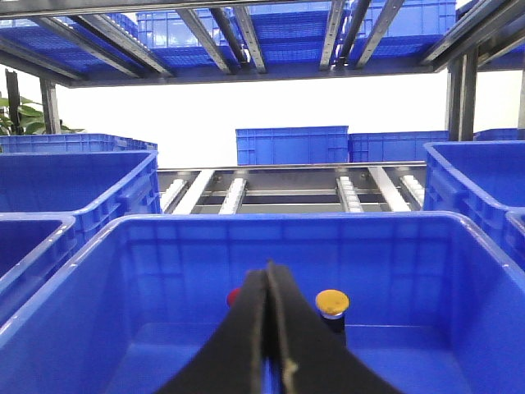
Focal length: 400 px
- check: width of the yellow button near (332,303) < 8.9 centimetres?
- yes
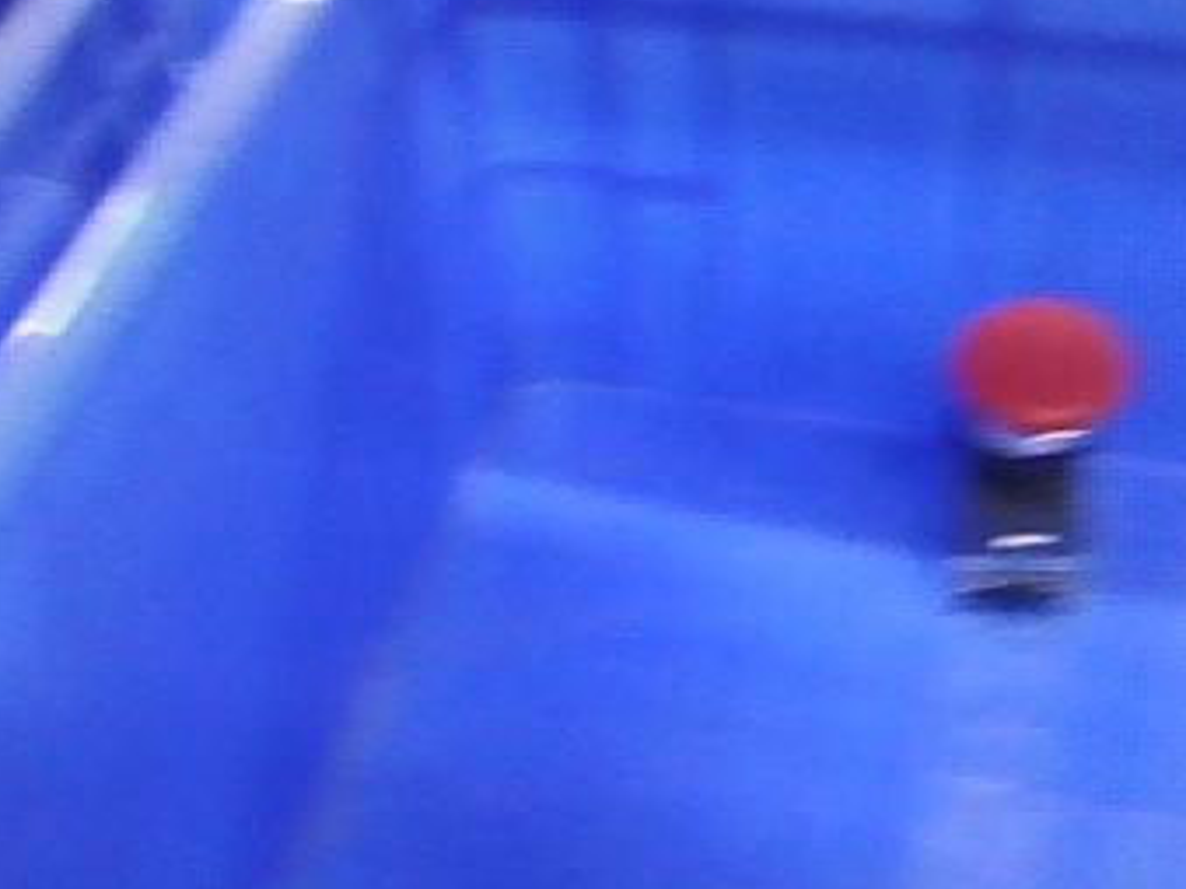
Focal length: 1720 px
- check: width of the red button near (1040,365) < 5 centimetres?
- yes
